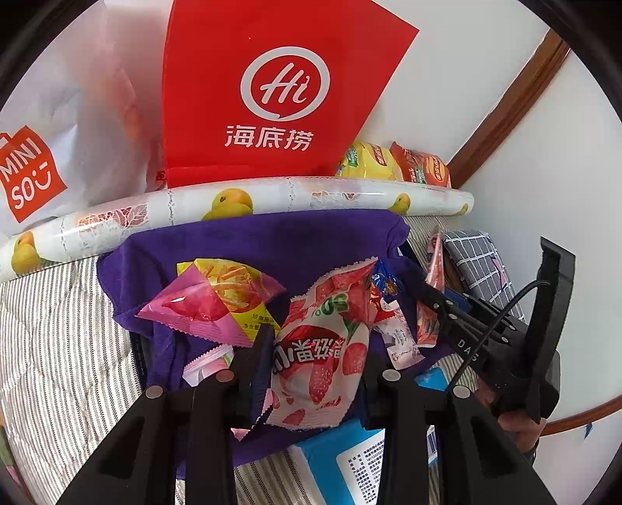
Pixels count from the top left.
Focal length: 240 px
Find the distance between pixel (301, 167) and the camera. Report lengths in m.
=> approximately 0.278 metres
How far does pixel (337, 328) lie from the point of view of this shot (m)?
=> approximately 0.087 metres
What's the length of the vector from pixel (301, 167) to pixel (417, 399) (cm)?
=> approximately 27.8 centimetres
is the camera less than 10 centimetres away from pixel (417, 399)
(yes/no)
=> yes
